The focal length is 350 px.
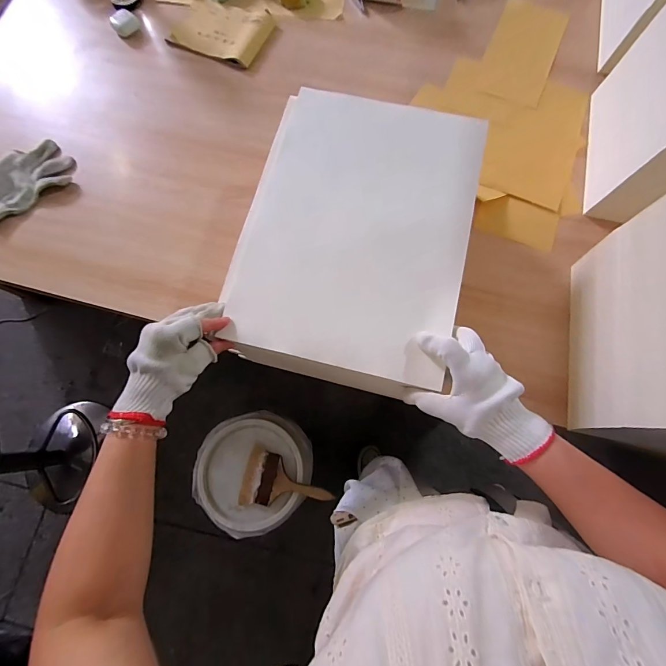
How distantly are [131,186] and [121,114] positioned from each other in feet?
0.553

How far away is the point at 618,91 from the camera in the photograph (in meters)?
0.631

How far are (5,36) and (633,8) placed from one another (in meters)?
1.242

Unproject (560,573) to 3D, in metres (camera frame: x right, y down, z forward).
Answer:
(0.146, 0.154, 0.226)

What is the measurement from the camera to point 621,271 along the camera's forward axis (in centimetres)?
45.5

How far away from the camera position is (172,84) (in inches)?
27.54

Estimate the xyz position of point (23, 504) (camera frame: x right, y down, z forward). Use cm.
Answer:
(-113.3, 62.6, 128.8)

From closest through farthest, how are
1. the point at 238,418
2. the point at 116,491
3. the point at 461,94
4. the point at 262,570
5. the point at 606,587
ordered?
the point at 606,587 → the point at 116,491 → the point at 461,94 → the point at 238,418 → the point at 262,570

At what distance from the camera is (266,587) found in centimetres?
120.7

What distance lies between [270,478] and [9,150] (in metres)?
0.827

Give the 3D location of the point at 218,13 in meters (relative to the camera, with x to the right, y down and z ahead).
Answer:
(-0.239, -0.665, 0.733)

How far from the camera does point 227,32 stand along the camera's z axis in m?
0.721

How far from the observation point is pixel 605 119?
66.8 cm

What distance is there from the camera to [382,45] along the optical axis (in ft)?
2.332

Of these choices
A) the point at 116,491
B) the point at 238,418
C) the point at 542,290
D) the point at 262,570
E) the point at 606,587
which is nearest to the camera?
the point at 606,587

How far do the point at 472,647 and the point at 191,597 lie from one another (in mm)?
1291

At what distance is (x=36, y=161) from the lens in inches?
25.38

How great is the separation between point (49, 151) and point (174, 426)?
3.182 ft

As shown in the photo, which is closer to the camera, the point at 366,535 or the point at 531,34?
the point at 366,535

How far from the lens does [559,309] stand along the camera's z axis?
0.565 metres

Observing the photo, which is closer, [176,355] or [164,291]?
[176,355]

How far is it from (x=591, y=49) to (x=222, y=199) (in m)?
0.811

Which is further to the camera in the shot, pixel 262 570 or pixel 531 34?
pixel 262 570
